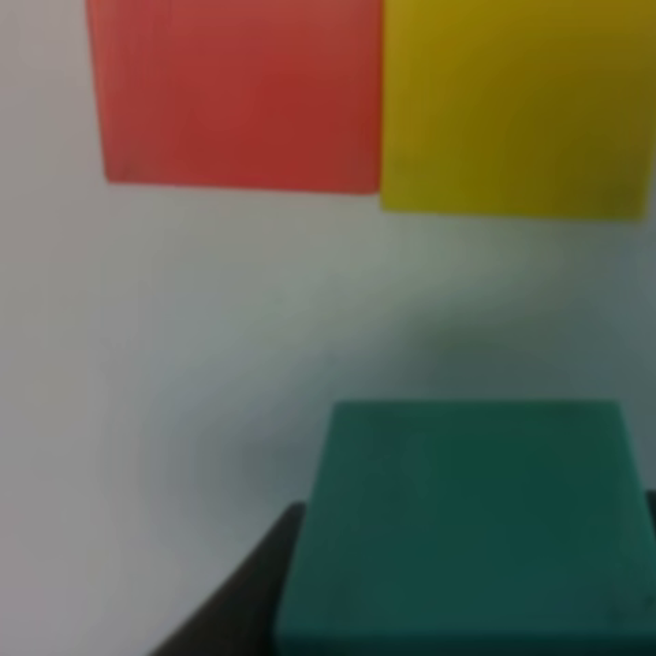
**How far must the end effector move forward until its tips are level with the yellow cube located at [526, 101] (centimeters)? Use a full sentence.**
Along the gripper's pointing direction, the yellow cube located at [526, 101] lies ahead of the fingertips by 2.7 centimeters.

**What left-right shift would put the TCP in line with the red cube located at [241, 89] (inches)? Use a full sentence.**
I need to move sideways to line up with the red cube located at [241, 89], and the move is 1.2 inches left.

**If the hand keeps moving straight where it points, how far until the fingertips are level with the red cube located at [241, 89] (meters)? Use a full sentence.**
Along the tool axis, the red cube located at [241, 89] sits beyond the tool tip by 0.028 meters.

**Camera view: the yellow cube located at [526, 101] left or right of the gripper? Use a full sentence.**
With the gripper as reference, the yellow cube located at [526, 101] sits to the right.

